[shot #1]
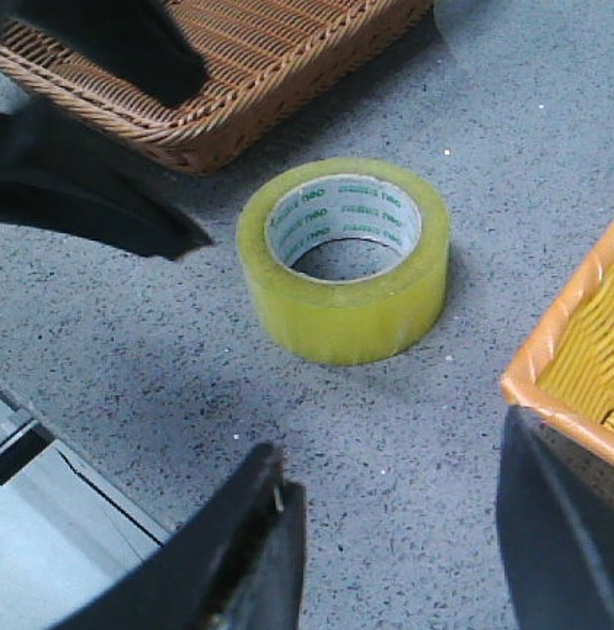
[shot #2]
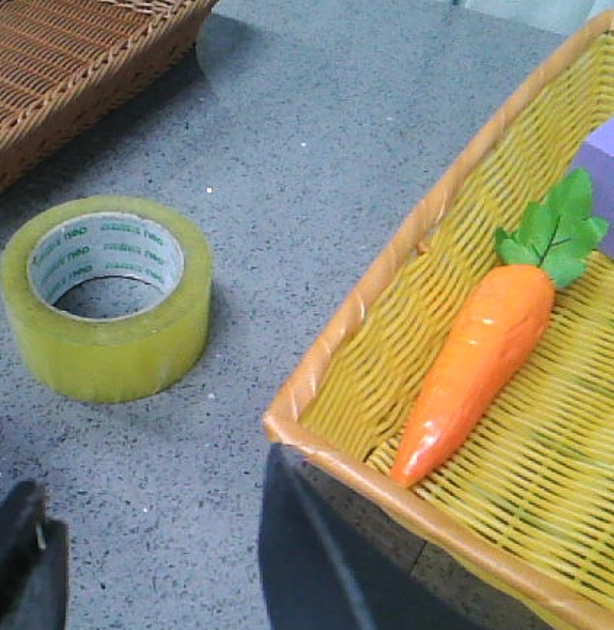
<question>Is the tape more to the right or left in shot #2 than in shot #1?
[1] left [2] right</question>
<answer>1</answer>
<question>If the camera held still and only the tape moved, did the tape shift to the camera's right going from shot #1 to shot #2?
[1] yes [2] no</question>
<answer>2</answer>
